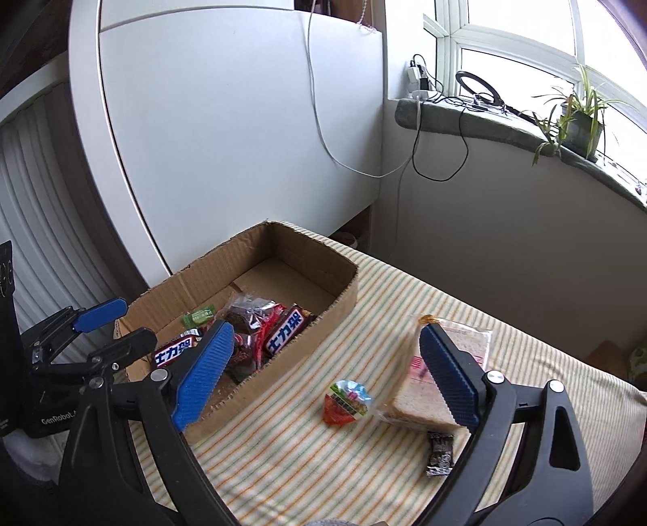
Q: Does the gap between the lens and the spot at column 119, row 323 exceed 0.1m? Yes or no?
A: yes
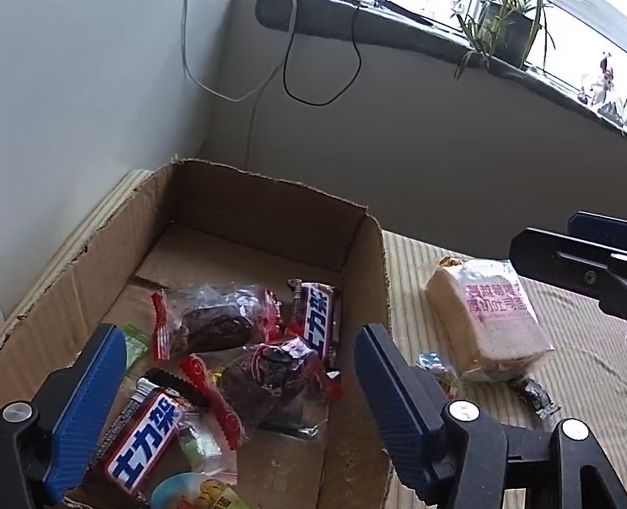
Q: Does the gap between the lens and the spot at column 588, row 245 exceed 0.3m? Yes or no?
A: no
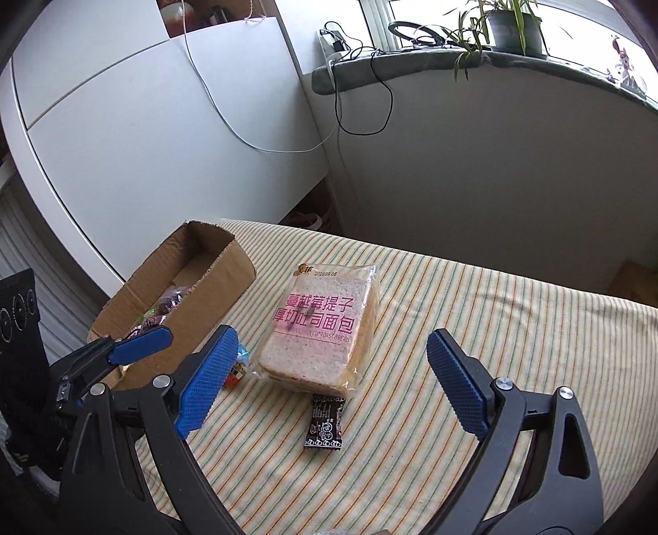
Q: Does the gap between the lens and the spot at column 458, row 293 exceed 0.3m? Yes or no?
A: no
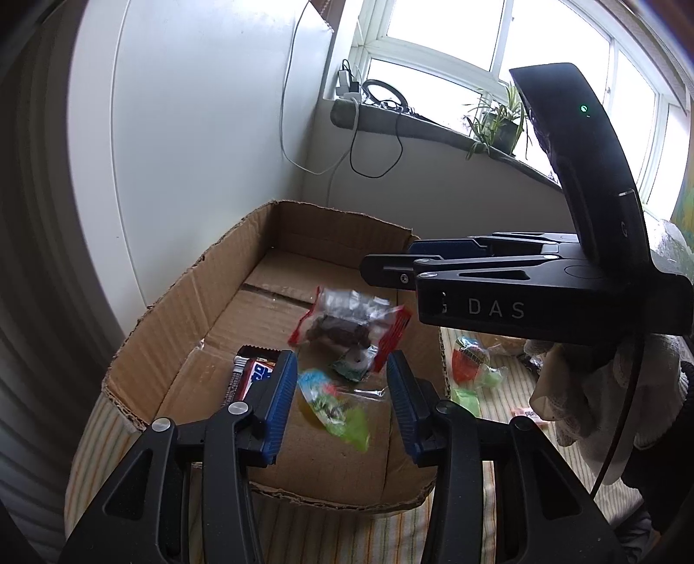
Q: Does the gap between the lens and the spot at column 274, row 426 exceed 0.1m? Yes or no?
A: no
